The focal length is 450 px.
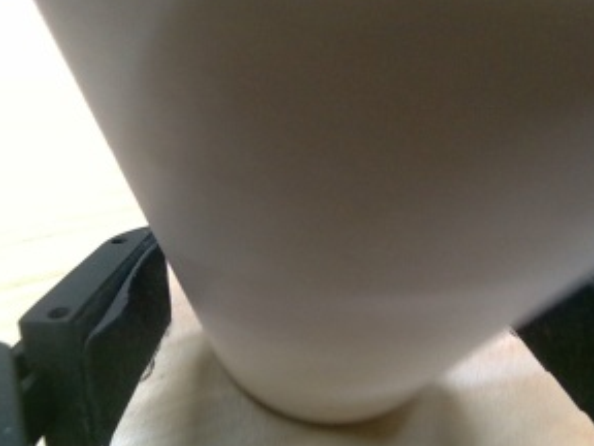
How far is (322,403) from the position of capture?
99 mm

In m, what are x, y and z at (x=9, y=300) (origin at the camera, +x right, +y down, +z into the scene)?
(-0.078, 0.021, 0.120)

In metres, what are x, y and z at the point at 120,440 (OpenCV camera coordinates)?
(-0.040, 0.049, 0.101)

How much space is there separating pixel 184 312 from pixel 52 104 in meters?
0.108

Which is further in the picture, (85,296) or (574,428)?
(574,428)

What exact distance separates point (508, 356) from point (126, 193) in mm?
125

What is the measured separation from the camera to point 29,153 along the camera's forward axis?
0.155 metres

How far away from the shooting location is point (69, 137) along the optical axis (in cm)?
16.1

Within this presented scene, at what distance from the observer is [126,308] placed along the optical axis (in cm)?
7.4

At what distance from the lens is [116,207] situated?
5.61 inches

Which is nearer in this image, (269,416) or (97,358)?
(97,358)

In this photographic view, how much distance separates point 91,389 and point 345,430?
0.210 feet

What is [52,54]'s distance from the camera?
19.3 centimetres

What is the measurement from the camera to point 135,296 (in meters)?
0.077

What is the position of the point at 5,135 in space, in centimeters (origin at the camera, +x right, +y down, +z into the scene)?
(-10.5, -3.2, 16.0)

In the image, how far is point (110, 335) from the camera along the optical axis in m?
0.069

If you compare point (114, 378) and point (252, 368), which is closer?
point (114, 378)

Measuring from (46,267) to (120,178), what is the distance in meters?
0.038

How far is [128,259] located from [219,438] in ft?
0.163

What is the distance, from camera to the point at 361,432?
106mm

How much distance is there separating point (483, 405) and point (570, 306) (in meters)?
0.047
